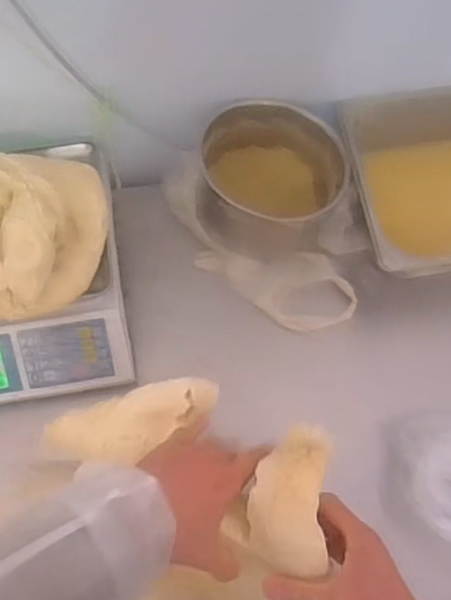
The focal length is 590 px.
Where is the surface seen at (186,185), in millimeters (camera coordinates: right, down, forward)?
(-55, -160, 831)

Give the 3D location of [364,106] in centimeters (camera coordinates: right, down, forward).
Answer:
(19.8, -27.6, 85.7)

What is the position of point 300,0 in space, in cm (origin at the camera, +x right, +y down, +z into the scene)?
(10.8, -43.7, 87.5)

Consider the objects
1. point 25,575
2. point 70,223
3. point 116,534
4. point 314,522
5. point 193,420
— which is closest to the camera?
point 25,575

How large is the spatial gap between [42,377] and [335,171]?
46.8cm

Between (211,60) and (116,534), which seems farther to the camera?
(211,60)

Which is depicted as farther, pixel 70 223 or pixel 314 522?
pixel 70 223

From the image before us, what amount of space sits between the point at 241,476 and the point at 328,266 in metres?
0.365

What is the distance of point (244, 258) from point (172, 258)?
111 mm

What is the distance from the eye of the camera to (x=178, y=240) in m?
0.856

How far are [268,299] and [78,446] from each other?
33.2 centimetres

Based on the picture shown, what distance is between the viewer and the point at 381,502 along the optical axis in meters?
0.751

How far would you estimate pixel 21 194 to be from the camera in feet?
2.142

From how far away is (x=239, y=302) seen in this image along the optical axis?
2.666 feet

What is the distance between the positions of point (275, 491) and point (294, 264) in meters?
0.377

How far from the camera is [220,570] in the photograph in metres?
0.523

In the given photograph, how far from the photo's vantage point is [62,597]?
381 millimetres

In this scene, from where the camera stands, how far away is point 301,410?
2.607 ft

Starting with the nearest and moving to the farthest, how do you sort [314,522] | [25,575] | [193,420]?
[25,575]
[314,522]
[193,420]

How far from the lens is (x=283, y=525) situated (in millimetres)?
507

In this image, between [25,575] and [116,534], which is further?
[116,534]

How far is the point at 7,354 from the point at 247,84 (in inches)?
20.83

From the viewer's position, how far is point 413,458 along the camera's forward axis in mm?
668
